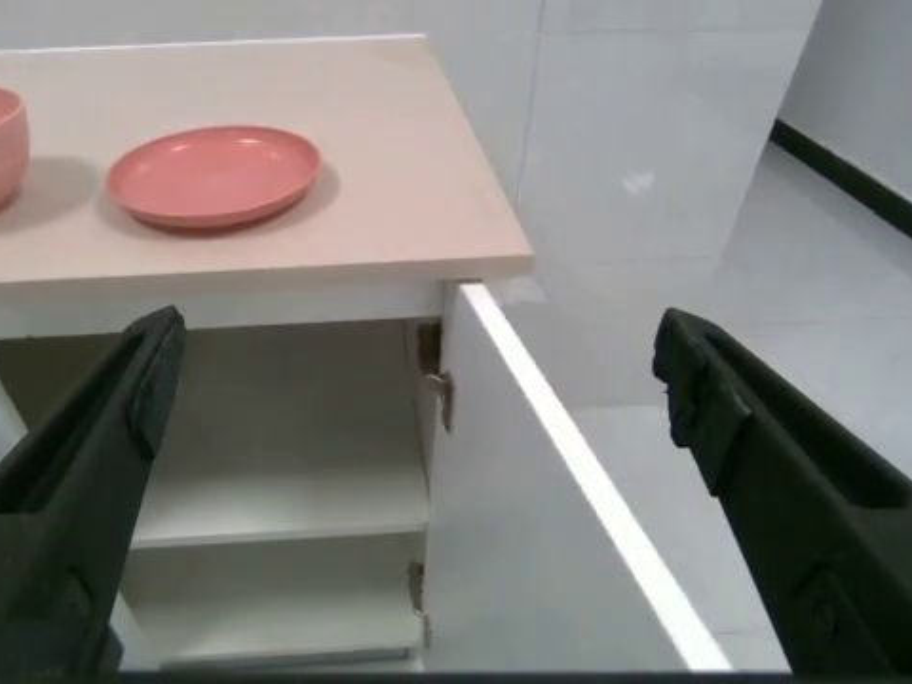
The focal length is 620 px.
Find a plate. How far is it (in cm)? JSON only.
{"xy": [217, 177], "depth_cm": 52.5}
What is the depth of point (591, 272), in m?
1.178
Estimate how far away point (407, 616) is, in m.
0.864
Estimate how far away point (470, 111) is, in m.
0.948
